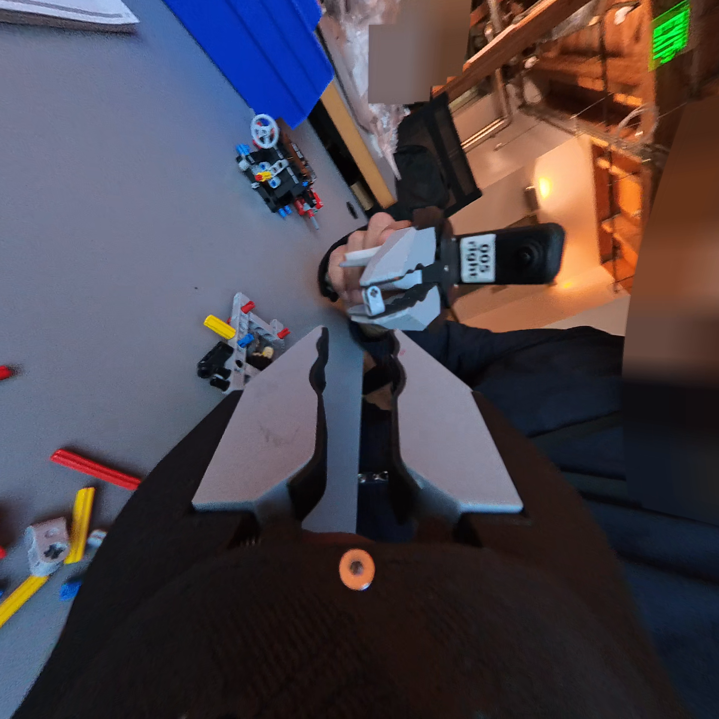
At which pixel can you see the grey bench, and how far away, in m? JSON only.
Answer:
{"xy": [117, 233], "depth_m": 0.161}

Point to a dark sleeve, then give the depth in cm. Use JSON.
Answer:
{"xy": [525, 361], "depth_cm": 38.0}

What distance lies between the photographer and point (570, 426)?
11.90 inches

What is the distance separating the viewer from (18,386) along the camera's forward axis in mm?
108

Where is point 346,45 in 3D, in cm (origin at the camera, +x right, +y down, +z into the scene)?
(-2.6, -60.4, 58.0)

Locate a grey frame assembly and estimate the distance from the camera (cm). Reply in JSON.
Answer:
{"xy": [249, 342], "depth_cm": 17.6}

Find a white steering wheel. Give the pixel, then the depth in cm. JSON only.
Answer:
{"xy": [265, 133], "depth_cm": 26.1}

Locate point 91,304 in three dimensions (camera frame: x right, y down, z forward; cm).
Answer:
(-12.3, -2.5, 13.8)

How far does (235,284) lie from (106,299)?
90 millimetres

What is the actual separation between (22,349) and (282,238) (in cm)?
23.5

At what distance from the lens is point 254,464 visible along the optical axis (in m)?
0.07

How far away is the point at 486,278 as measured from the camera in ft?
0.87

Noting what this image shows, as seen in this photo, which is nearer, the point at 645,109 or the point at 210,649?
the point at 210,649

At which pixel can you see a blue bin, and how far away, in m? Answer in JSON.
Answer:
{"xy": [264, 50], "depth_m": 0.308}

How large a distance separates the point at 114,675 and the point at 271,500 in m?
0.03

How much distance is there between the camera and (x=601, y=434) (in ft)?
0.95

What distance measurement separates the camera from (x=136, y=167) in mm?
187

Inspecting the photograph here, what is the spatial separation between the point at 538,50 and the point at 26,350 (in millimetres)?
7345

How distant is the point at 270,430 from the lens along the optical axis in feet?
0.26

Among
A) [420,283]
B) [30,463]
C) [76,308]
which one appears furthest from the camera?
[420,283]

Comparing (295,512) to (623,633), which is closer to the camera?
(623,633)

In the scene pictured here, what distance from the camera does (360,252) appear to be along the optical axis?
0.656 ft
